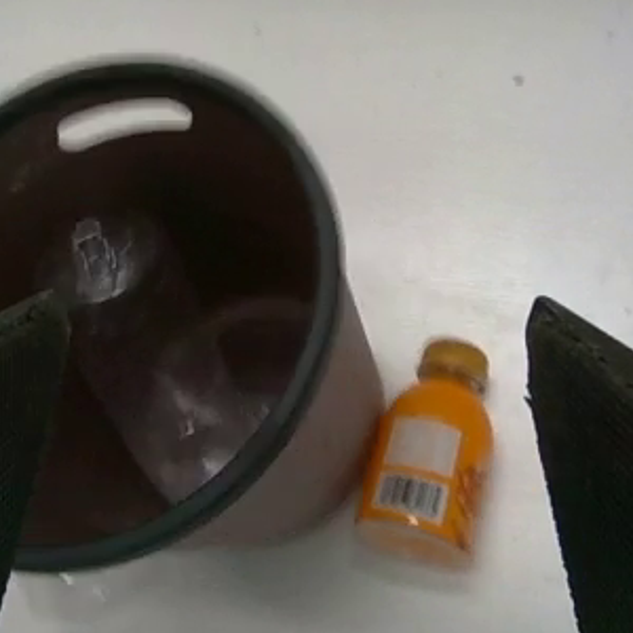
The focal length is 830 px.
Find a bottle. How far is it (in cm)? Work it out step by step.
Position in the image: (435, 439)
Endpoints: (411, 557), (453, 337)
Span in the image = √((453 - 411)² + (557 - 337)²) = 224 px
True span ≈ 12.2 cm
Depth = focal length · true span / span in the image = 830 · 12.2 / 224 = 45.2 cm
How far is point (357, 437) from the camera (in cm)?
44.5
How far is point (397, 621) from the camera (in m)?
0.459
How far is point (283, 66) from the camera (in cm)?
62.6
